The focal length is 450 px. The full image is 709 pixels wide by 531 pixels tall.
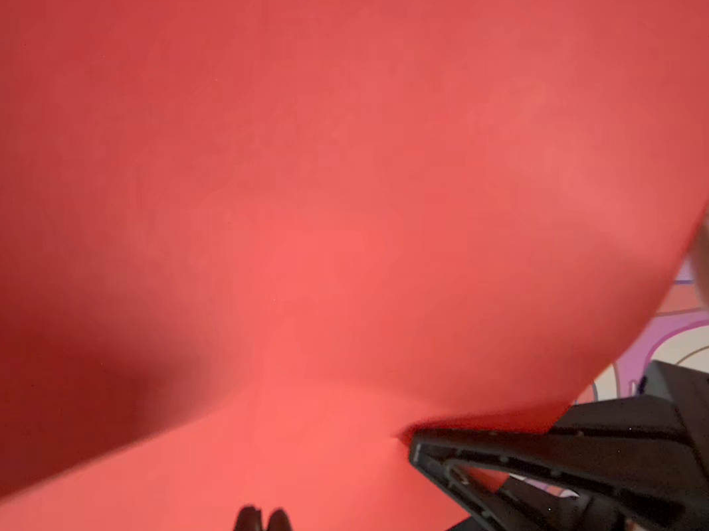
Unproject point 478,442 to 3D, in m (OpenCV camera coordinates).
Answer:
(0.041, 0.059, 0.169)

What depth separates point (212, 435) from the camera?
0.110 metres

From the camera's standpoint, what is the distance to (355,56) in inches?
2.59

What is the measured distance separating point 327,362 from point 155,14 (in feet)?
0.305

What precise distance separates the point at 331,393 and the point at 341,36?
0.099 meters

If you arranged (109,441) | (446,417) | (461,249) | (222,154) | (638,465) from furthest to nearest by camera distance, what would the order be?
(446,417)
(638,465)
(461,249)
(109,441)
(222,154)

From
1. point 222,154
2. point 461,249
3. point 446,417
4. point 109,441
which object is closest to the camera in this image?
point 222,154

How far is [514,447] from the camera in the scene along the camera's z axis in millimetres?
165

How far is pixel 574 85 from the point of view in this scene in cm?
9.0

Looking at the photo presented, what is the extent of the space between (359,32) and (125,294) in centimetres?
5.2

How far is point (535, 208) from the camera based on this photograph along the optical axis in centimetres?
10.8

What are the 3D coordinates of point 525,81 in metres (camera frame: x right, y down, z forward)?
(0.027, -0.029, 0.085)

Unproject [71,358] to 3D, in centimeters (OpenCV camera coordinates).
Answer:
(-5.0, 1.5, 6.9)

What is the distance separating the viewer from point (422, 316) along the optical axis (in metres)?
0.126

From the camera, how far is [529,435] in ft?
0.555

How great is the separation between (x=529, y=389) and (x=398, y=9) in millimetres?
134

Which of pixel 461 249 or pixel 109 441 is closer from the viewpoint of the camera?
pixel 109 441

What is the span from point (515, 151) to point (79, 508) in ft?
0.386

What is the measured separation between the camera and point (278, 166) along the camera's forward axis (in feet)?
0.227

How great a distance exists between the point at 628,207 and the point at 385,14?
0.083m

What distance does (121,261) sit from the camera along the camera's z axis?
0.065 metres

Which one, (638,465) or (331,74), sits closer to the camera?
(331,74)
